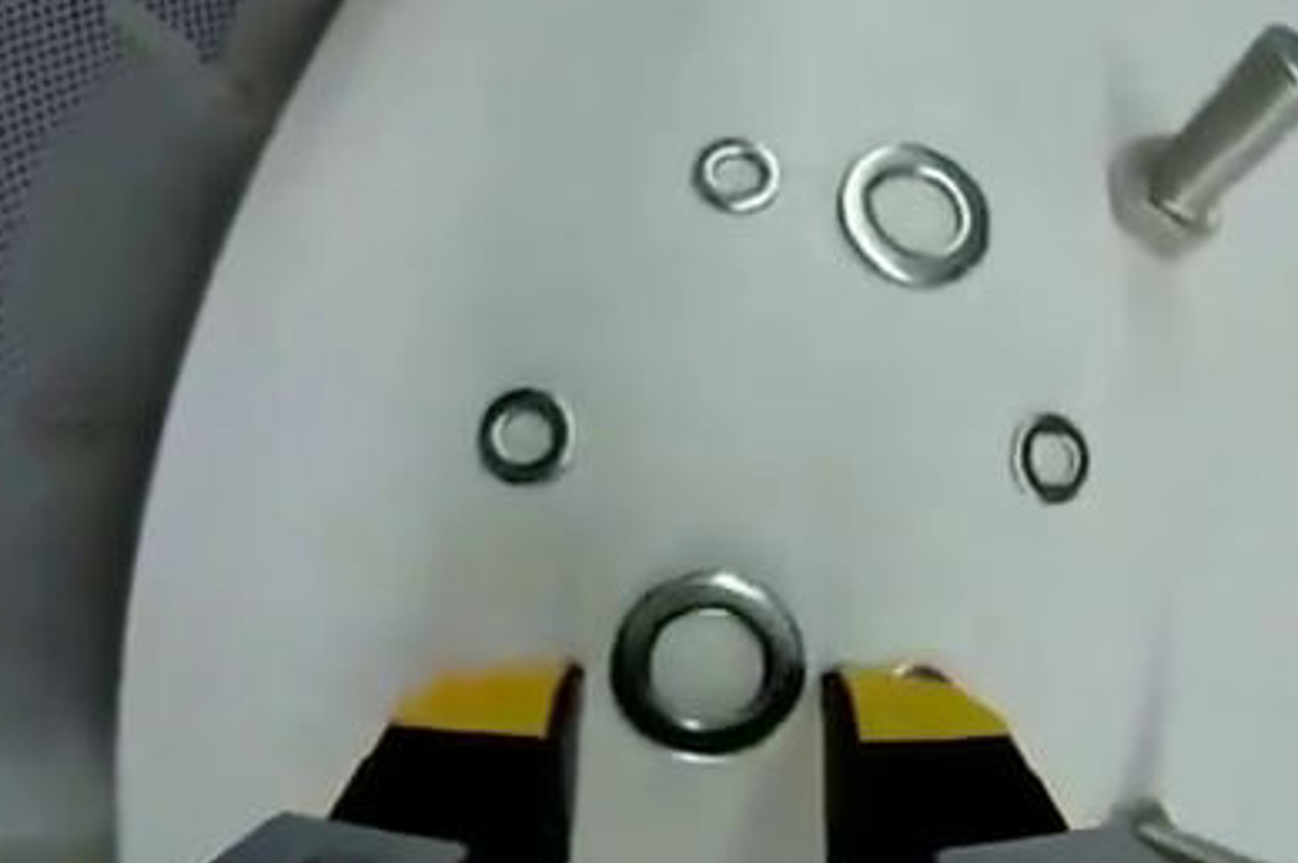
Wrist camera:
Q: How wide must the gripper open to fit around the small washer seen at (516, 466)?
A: About 0.018 meters
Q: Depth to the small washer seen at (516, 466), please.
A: About 0.137 meters
